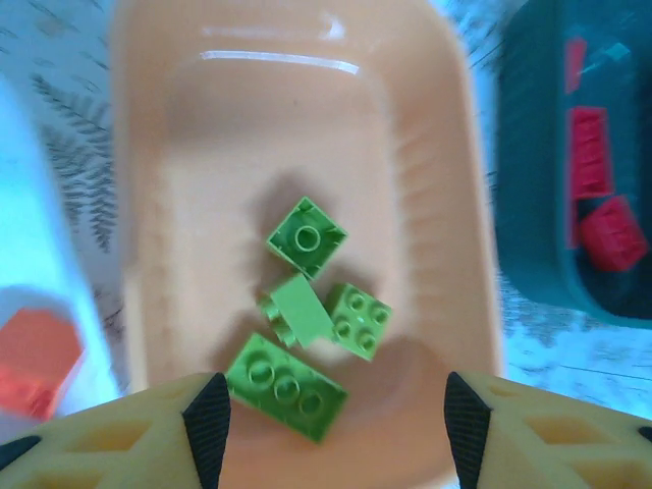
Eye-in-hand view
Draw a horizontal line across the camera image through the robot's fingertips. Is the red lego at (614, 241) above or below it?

above

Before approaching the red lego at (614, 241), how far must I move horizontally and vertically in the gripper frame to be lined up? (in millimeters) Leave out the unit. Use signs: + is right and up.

205, -51

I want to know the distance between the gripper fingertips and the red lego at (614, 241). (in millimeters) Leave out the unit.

285

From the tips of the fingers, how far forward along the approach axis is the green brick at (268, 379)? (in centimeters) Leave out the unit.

8.3

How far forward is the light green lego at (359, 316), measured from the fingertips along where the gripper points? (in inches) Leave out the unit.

4.2

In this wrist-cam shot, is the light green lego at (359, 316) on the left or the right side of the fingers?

right

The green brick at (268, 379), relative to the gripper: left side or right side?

left

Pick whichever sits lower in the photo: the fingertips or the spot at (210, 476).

the spot at (210, 476)

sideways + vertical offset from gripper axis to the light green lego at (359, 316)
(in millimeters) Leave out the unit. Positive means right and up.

14, -56

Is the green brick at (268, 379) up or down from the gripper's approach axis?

down

